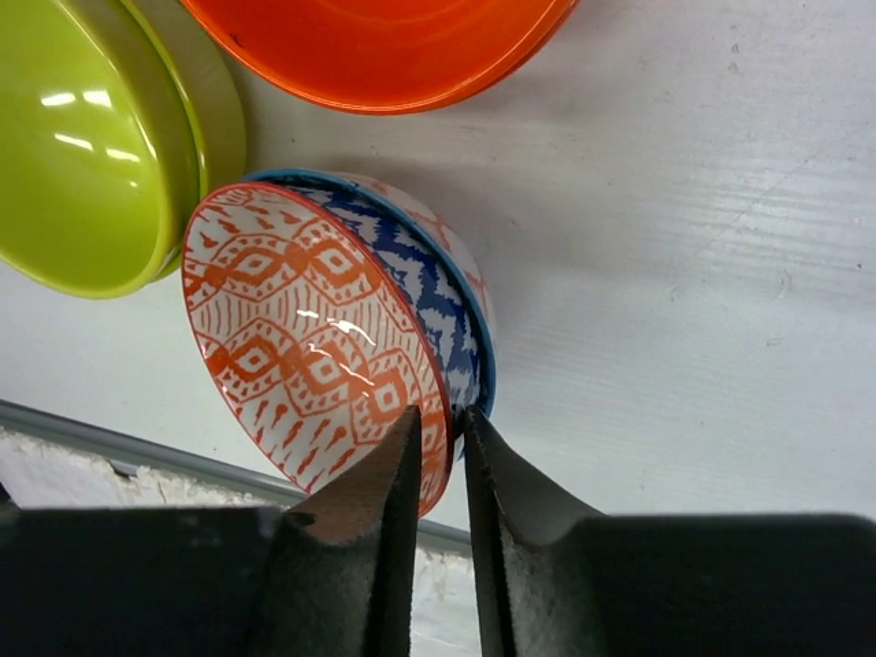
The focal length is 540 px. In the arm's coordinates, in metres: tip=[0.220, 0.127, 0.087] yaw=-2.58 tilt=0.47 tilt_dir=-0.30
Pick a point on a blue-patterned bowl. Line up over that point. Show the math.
Blue-patterned bowl: pixel (424, 279)
Spot straight below the gripper: (508, 286)
Offset right in the image ≈ -0.006 m
Offset up in the image ≈ 0.036 m
Image right, in the arm's axes = (cos(yaw), sin(yaw)) = (cos(-2.58), sin(-2.58)) = (-0.846, -0.533)
Image up, in the arm's axes = (-sin(yaw), cos(yaw)) = (0.533, -0.846)
Move = offset right * image right + offset up * image up = -0.006 * (-0.846, -0.533) + 0.036 * (0.533, -0.846) = (0.024, -0.027) m
Target = tip + move = (0.220, 0.127) + (0.024, -0.027) = (0.244, 0.100) m
Length of the move = sqrt(0.024^2 + (-0.027)^2) = 0.036 m
Lined up before moving (within 0.02 m)? 0.036 >= 0.02, so no
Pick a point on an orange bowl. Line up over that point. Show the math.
Orange bowl: pixel (351, 55)
Spot straight below the gripper: (508, 286)
Offset right in the image ≈ -0.034 m
Offset up in the image ≈ 0.084 m
Image right, in the arm's axes = (cos(yaw), sin(yaw)) = (cos(-2.58), sin(-2.58)) = (-0.846, -0.533)
Image up, in the arm's axes = (-sin(yaw), cos(yaw)) = (0.533, -0.846)
Move = offset right * image right + offset up * image up = -0.034 * (-0.846, -0.533) + 0.084 * (0.533, -0.846) = (0.074, -0.053) m
Target = tip + move = (0.220, 0.127) + (0.074, -0.053) = (0.294, 0.074) m
Length of the move = sqrt(0.074^2 + (-0.053)^2) = 0.091 m
Lined up before moving (within 0.02 m)? 0.091 >= 0.02, so no
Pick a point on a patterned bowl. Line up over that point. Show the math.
Patterned bowl: pixel (318, 355)
Spot straight below the gripper: (508, 286)
Offset right in the image ≈ -0.062 m
Offset up in the image ≈ -0.018 m
Image right, in the arm's axes = (cos(yaw), sin(yaw)) = (cos(-2.58), sin(-2.58)) = (-0.846, -0.533)
Image up, in the arm's axes = (-sin(yaw), cos(yaw)) = (0.533, -0.846)
Move = offset right * image right + offset up * image up = -0.062 * (-0.846, -0.533) + (-0.018) * (0.533, -0.846) = (0.043, 0.048) m
Target = tip + move = (0.220, 0.127) + (0.043, 0.048) = (0.263, 0.175) m
Length of the move = sqrt(0.043^2 + 0.048^2) = 0.064 m
Lined up before moving (within 0.02 m)? 0.064 >= 0.02, so no
